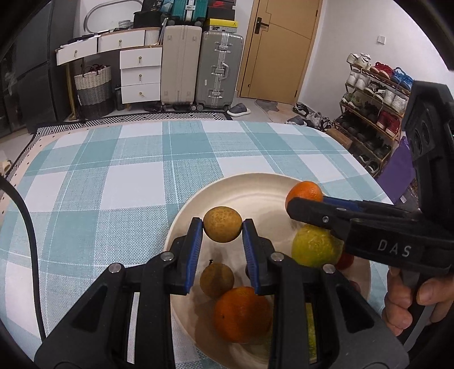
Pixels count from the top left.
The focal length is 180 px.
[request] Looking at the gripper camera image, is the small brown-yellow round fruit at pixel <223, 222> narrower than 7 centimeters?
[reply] yes
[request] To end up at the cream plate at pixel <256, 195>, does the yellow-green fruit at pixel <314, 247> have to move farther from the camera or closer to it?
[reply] farther
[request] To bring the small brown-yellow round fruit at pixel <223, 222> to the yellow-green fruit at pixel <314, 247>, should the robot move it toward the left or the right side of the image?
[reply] right
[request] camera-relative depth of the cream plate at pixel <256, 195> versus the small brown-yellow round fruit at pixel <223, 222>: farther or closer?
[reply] farther
